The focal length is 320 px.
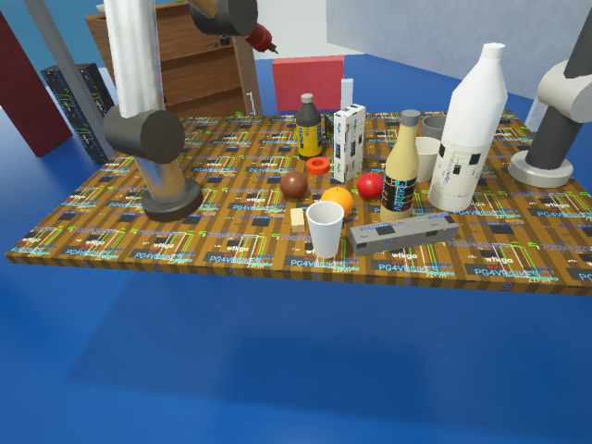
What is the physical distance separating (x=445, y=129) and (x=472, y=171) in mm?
98

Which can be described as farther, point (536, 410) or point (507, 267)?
point (536, 410)

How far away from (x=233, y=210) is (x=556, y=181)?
72.7 cm

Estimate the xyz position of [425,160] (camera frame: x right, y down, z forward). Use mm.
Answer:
(294, -140, 718)

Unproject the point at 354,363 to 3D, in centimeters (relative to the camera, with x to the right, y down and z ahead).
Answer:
(23.3, 56.4, 125.1)

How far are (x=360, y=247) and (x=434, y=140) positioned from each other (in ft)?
1.19

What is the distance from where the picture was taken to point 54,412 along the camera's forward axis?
1.21m

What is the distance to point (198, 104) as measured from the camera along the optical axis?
7.779 ft

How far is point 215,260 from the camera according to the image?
2.064 ft

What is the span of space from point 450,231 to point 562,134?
33.1 cm

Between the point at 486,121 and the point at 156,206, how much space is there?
68.6 centimetres

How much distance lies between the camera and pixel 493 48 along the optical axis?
1.637 feet

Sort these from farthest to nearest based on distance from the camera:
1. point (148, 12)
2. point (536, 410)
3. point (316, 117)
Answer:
point (536, 410) → point (316, 117) → point (148, 12)

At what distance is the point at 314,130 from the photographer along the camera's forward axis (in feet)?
2.72

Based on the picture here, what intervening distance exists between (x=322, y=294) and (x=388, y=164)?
3.387 ft

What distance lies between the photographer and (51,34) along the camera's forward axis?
1.38m

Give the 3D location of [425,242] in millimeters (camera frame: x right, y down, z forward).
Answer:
(250, 40, 610)

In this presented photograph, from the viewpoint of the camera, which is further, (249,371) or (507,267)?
(249,371)

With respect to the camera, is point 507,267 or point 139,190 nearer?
point 507,267

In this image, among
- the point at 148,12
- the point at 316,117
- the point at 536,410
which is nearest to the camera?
the point at 148,12

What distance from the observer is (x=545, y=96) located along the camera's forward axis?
0.65 m

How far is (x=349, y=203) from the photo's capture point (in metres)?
0.66

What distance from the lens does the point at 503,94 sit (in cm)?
52.9
